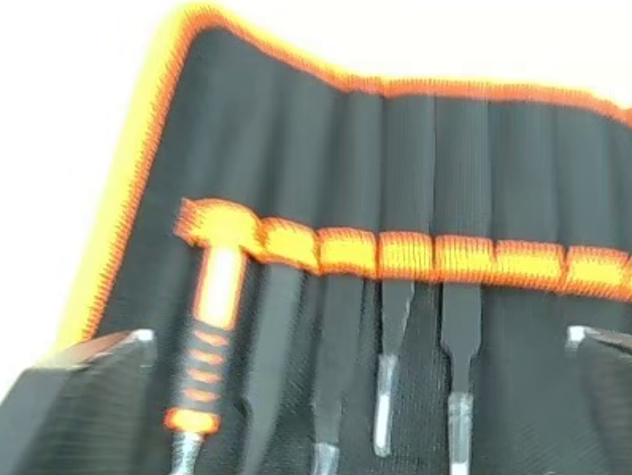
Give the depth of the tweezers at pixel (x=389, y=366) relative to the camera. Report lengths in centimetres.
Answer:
15.5 centimetres
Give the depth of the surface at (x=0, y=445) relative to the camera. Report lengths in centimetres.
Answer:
6.3 centimetres
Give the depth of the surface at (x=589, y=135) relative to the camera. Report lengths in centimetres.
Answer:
19.8 centimetres
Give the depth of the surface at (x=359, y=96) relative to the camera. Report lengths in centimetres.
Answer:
20.6 centimetres
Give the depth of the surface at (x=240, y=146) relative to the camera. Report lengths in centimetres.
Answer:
18.8 centimetres
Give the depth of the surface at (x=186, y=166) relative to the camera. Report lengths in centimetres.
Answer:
18.0 centimetres
